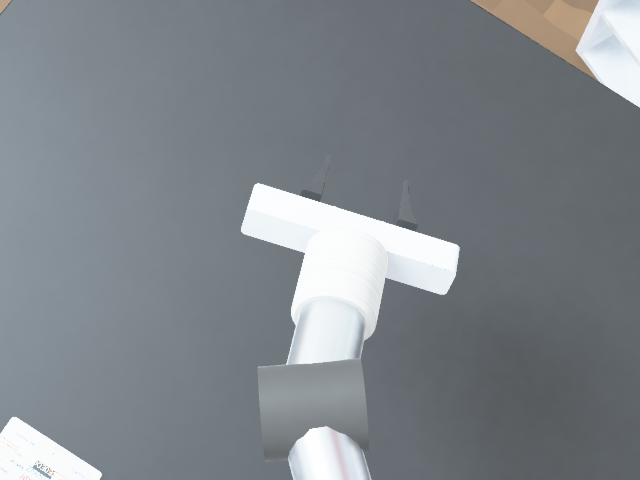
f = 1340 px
Between pixel (54, 446) and pixel (419, 271), how far is it, in meters?
0.348
Between pixel (627, 16) and pixel (198, 216), how far is it, in meters?
0.855
Between pixel (628, 363) and pixel (77, 476), how far is it, in meters?
0.446
In terms of distance from the camera, does pixel (627, 16) exceed pixel (54, 446)?
Yes.
Estimate the distance from the camera to pixel (77, 476). Report lengths in meters.
1.048
Given pixel (419, 271) and pixel (198, 216), return the one farther from the camera.
pixel (198, 216)
From the camera, how far is pixel (628, 363), in meters?
1.074
